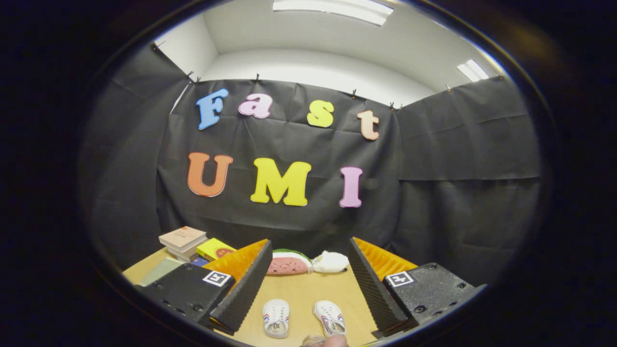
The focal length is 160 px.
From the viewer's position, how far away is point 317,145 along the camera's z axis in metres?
0.999

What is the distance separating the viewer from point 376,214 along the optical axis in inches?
40.22

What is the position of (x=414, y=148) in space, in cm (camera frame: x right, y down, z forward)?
(76.4, -24.9, 97.3)

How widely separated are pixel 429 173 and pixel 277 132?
1062 mm

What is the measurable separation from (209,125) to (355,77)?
1.407m

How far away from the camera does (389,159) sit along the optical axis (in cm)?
109.8

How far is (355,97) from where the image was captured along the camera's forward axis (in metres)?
1.117

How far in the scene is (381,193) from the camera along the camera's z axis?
104.8 cm

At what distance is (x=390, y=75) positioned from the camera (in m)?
1.289

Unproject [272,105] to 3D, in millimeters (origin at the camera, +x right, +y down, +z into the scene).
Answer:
(-292, -582, 973)

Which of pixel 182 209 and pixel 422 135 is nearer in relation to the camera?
pixel 182 209

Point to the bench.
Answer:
[299, 294]

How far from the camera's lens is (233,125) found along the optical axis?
91.2 cm

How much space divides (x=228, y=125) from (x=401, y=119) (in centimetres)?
137.9

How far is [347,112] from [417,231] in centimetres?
113.5

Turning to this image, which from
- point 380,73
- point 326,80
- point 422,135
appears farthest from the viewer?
point 380,73

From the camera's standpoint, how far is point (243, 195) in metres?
0.871

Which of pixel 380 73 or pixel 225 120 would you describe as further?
pixel 380 73
